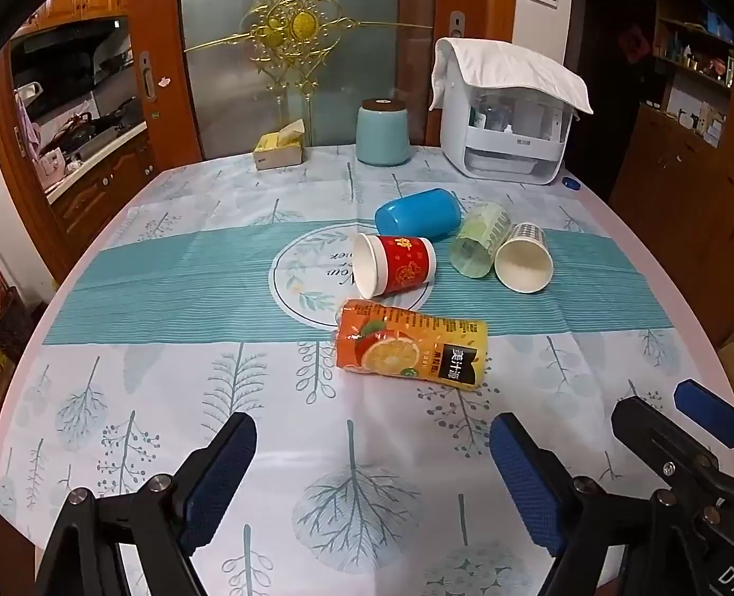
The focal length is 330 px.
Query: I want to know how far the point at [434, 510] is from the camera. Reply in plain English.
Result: Maybe 20.3 cm.
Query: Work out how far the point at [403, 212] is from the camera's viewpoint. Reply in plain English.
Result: About 39.8 cm.
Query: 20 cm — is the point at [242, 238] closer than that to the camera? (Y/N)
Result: N.
